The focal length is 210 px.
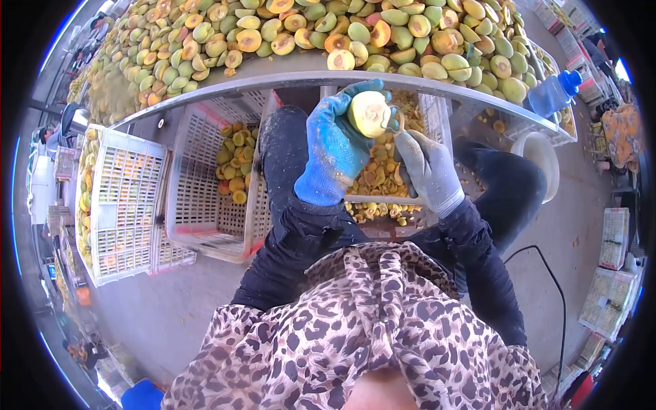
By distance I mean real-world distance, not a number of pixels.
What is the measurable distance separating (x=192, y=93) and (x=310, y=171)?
0.435m

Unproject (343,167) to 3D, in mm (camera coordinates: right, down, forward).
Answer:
(12, -40, 243)

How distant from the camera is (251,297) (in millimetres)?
253

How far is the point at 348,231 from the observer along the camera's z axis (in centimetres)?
41.6

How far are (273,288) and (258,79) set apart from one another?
398mm

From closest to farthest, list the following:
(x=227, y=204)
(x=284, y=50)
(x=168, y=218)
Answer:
(x=284, y=50), (x=168, y=218), (x=227, y=204)

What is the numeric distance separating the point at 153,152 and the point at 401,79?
2.446 ft

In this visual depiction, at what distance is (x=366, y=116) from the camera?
238 mm

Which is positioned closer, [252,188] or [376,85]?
[376,85]

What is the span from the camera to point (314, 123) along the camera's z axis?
217mm

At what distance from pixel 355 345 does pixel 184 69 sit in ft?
2.307

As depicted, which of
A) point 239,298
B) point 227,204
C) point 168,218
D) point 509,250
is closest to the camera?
point 239,298

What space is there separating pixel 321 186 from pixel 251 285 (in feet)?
0.552

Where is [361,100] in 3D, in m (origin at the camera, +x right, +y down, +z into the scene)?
(0.034, -0.123, 0.230)

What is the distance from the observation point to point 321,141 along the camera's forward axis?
0.221m

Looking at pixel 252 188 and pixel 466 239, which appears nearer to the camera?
pixel 466 239

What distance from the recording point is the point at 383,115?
9.72 inches

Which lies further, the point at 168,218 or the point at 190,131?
the point at 190,131

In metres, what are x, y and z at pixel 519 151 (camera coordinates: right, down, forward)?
(0.635, -0.173, 0.487)

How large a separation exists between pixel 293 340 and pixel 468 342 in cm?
16.5

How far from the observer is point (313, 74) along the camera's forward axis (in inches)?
13.84

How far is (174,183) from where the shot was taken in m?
0.550

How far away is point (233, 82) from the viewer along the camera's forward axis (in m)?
0.372
